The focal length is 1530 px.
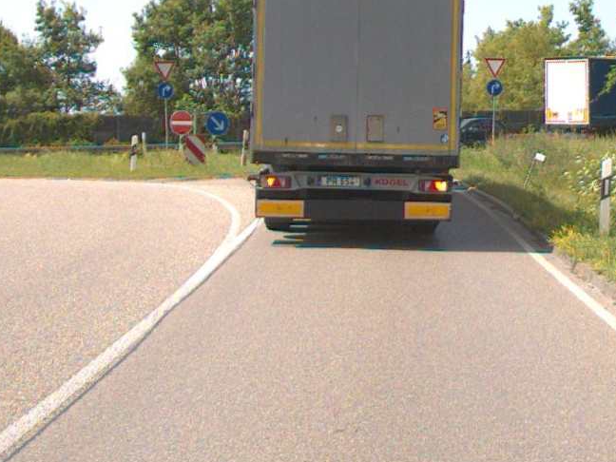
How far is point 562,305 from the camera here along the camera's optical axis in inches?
526

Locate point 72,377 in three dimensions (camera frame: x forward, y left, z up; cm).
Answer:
(958, 140, -83)

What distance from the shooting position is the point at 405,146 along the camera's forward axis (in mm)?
18414

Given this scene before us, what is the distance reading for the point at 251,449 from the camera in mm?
7459

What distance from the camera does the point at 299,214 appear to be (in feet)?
61.1

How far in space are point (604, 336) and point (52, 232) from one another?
12.1 m

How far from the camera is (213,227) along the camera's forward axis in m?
22.6

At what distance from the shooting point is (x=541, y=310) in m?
13.0

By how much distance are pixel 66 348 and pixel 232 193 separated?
2082 centimetres

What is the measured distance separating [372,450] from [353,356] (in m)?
2.97

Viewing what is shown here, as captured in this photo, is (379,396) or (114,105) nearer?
(379,396)

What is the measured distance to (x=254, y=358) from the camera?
10246mm

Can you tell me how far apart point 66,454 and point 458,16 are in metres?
11.8

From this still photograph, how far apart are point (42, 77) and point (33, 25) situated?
2679 mm

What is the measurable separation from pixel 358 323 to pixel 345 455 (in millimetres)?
4557

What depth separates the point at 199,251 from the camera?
1822 centimetres

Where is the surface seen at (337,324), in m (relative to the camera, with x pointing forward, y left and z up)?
(12.07, -0.24, -0.69)

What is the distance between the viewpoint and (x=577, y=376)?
9.45 metres

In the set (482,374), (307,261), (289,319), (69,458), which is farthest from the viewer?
(307,261)

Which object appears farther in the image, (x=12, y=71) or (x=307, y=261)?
(x=12, y=71)

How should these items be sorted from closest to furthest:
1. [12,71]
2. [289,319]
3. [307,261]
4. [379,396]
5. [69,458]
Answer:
1. [69,458]
2. [379,396]
3. [289,319]
4. [307,261]
5. [12,71]

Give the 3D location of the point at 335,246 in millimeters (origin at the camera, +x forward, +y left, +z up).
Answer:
(19218, -342, -181)

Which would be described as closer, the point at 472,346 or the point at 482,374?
the point at 482,374
